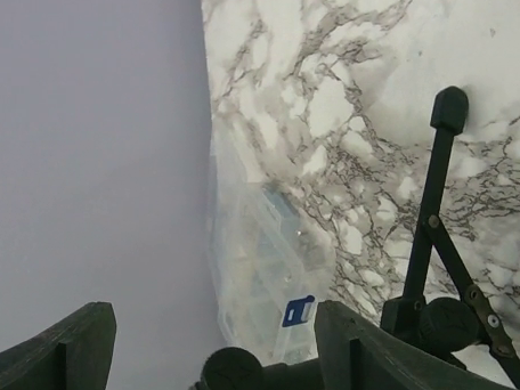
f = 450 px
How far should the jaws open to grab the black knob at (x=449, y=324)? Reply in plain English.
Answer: The estimated width of the black knob at (x=449, y=324) is 2cm.
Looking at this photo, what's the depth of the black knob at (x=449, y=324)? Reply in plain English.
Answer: Along the camera's viewing axis, the black knob at (x=449, y=324) is 18cm out.
